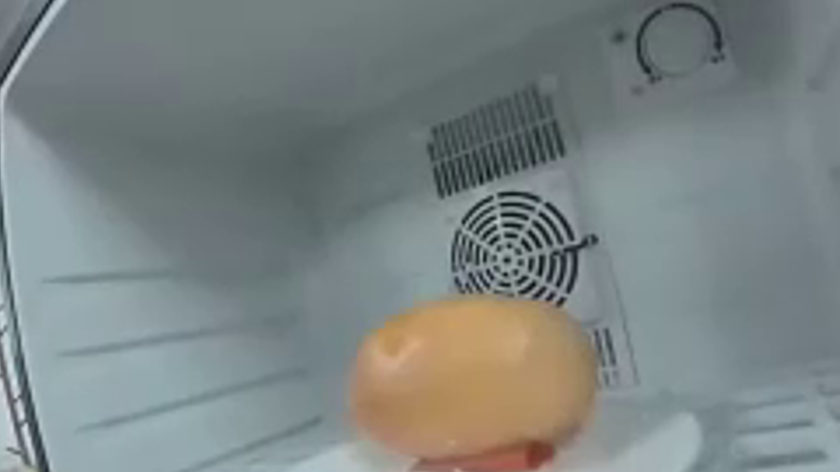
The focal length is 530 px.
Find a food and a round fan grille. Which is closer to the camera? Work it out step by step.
Food: pixel (488, 407), depth ≈ 15.2 cm
Round fan grille: pixel (519, 246), depth ≈ 30.7 cm
Compare the depths: 15.2 < 30.7
Closer to the camera: food
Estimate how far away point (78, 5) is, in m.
0.188
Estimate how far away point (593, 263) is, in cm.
28.9
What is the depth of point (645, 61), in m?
0.266
